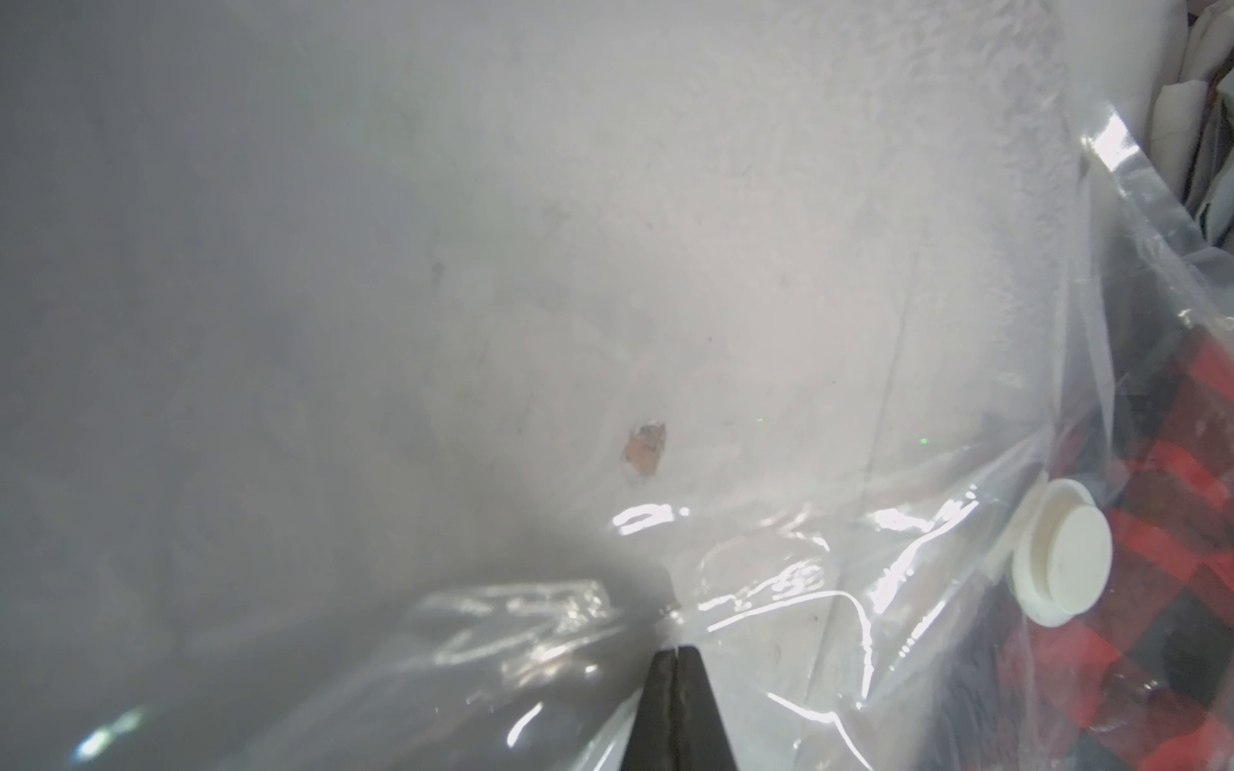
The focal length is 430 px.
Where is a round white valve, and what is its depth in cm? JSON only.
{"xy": [1061, 551], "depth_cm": 16.4}
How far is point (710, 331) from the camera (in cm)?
9.0
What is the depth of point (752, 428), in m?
0.101
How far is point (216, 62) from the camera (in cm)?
5.1
